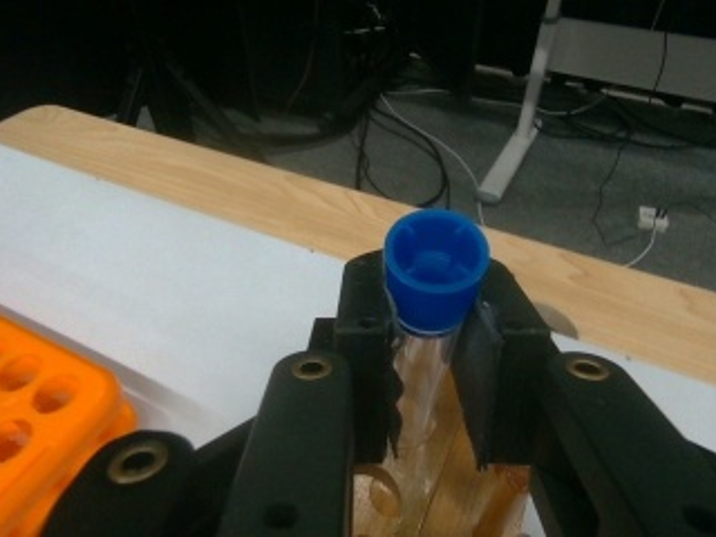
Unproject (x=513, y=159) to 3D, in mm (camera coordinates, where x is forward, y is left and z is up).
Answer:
(1485, -481, 335)

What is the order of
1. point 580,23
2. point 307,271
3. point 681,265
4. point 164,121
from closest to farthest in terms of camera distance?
point 307,271 < point 681,265 < point 580,23 < point 164,121

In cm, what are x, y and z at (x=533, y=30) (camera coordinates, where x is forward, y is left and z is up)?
(182.4, -67.1, 91.0)

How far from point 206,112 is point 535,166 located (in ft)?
3.33

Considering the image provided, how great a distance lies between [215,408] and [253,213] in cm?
18.3

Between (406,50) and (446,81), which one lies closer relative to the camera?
(446,81)

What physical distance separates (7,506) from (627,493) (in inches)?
8.00

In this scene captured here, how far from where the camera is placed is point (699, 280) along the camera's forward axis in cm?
117.1

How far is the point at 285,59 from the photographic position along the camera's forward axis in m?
1.41

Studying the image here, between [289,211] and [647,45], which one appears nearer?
[289,211]

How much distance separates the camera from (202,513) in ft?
0.19

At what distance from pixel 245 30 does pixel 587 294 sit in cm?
132.6

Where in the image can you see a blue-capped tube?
(435,278)

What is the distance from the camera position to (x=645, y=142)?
1602 mm

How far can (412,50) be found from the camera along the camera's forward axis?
78.15 inches

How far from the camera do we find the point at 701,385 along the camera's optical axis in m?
0.25

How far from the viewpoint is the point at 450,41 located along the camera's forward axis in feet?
5.09

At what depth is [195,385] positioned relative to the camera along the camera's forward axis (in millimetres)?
257
